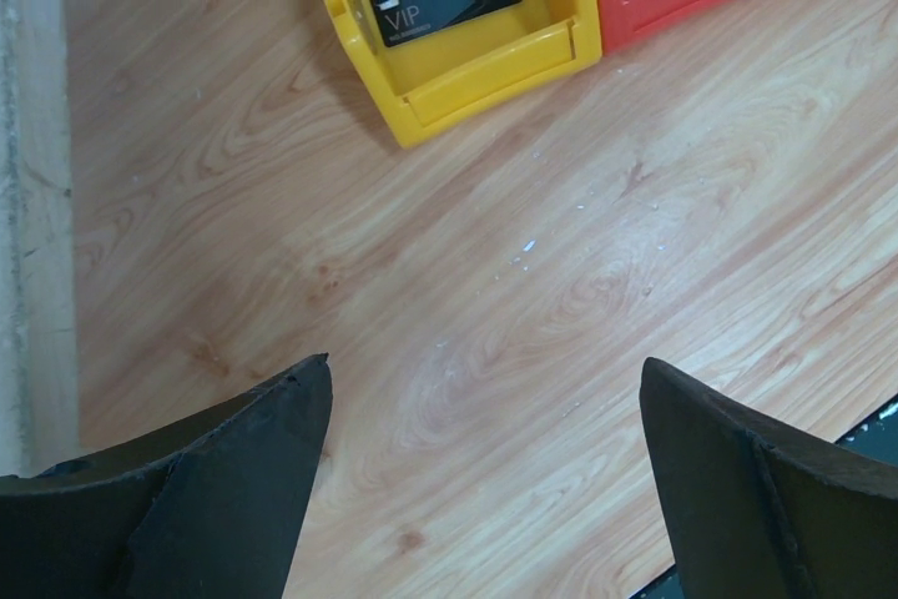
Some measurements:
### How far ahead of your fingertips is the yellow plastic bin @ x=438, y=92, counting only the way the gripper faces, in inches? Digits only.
7.0

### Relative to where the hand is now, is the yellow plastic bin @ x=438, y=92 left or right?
left

